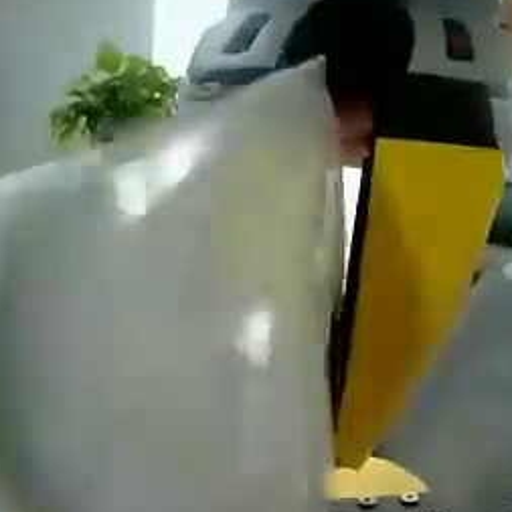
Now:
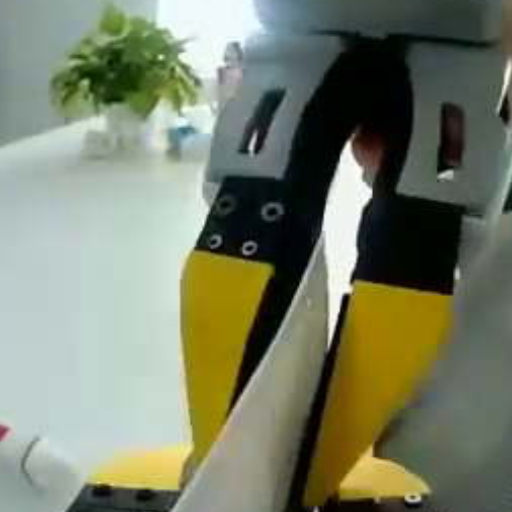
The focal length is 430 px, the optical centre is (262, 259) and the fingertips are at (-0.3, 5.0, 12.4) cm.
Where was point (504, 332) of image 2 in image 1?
[486, 373]
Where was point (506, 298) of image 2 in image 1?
[488, 343]
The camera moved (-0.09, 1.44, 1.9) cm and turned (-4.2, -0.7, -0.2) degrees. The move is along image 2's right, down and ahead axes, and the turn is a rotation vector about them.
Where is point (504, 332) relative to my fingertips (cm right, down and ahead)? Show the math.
Match in image 1: (486, 373)
Lens distortion: too large to triangulate
Estimated depth ≈ 22.2 cm
Right of the camera ≈ 14.3 cm
Down from the camera ≈ 4.3 cm
Offset = (right, down, depth) - fingertips = (14.3, 4.3, 22.2) - (-0.3, 5.0, 12.4) = (14.6, -0.7, 9.8) cm
Between the fingers? no
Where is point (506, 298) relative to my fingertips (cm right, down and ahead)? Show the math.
Match in image 1: (488, 343)
Lens distortion: too large to triangulate
Estimated depth ≈ 22.6 cm
Right of the camera ≈ 14.5 cm
Down from the camera ≈ 2.3 cm
Offset = (right, down, depth) - fingertips = (14.5, 2.3, 22.6) - (-0.3, 5.0, 12.4) = (14.8, -2.7, 10.2) cm
Between the fingers? no
